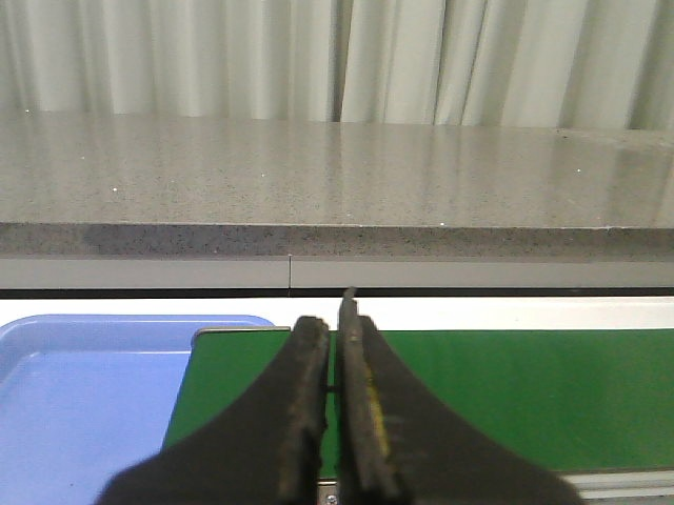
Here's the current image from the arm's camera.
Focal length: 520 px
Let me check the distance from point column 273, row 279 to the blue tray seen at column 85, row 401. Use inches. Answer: 9.3 in
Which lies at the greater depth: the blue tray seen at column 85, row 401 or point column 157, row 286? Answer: point column 157, row 286
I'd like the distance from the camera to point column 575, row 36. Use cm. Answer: 108.5 cm
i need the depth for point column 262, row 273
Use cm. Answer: 60.8 cm
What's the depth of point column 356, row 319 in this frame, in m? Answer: 0.114 m
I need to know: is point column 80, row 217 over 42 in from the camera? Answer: no
